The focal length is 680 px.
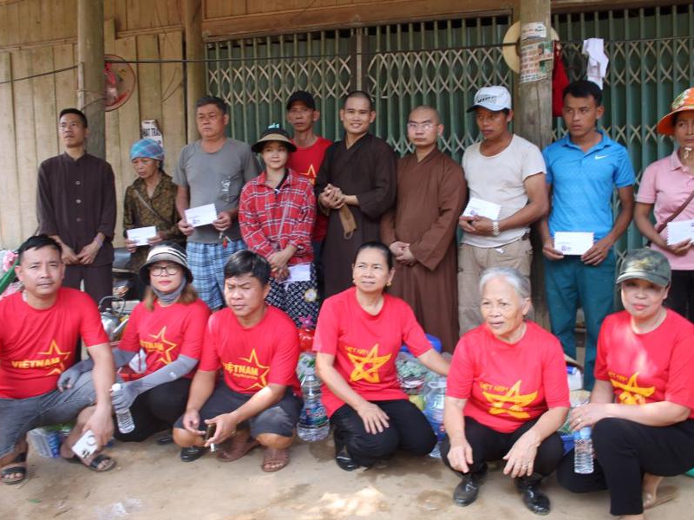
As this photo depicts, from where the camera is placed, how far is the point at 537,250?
410cm

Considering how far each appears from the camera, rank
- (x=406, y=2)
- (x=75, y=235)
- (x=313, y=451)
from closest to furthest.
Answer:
(x=313, y=451), (x=75, y=235), (x=406, y=2)

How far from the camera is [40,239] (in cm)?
326

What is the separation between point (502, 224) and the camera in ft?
12.6

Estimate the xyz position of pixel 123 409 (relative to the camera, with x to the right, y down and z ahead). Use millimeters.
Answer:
(-1106, 741, 3384)

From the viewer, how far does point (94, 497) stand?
122 inches

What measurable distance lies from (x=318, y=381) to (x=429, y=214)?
117 centimetres

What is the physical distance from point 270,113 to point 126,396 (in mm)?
3712

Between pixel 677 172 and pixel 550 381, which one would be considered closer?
pixel 550 381

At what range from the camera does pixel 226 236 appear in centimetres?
435

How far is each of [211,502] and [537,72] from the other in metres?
2.91

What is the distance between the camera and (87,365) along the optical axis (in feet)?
11.4

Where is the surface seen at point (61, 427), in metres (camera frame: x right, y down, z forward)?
(-1.45, 0.85, 3.49)

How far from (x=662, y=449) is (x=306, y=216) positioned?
228 cm

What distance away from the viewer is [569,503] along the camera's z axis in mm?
2857

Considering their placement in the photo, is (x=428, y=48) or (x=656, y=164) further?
(x=428, y=48)

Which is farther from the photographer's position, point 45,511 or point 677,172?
point 677,172

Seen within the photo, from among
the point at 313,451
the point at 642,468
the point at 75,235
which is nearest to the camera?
the point at 642,468

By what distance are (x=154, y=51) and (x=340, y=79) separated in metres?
1.96

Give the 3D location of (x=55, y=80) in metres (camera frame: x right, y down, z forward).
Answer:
(-3.10, -1.91, 7.27)

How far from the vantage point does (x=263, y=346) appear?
3351mm

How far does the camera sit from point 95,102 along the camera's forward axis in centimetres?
481

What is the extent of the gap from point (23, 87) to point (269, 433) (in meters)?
5.90
